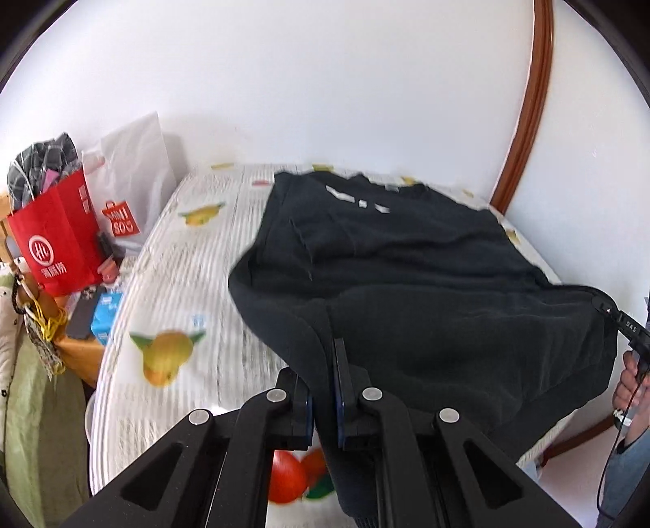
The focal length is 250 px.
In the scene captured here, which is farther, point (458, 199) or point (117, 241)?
point (458, 199)

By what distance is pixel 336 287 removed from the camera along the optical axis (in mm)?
254

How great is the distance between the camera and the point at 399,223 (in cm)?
36.7

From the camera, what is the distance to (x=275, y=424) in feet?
0.23

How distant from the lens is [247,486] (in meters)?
0.04

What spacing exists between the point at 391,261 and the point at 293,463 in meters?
0.24

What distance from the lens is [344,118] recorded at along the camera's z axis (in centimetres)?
51.2

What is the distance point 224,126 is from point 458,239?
0.54 metres

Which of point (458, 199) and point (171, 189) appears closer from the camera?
point (171, 189)

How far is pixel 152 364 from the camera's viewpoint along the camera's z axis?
0.19 meters

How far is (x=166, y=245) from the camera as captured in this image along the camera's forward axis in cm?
31.2

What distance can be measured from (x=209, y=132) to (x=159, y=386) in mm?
544

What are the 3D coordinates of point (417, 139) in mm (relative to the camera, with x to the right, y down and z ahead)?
(262, -390, 574)

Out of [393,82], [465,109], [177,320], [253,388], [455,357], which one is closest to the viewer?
[455,357]

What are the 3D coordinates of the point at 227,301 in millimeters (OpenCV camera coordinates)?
(-105, 23, 265)

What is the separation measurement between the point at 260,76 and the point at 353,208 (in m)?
0.38

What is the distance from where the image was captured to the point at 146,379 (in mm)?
181

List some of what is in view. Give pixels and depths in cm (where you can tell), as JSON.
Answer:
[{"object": "red bag", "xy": [56, 240]}, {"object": "bed", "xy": [183, 284], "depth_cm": 27.0}, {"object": "white bag", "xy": [130, 187], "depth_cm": 38.7}, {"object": "black shirt", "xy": [427, 284]}, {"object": "white wall", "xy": [325, 81], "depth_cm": 43.8}]
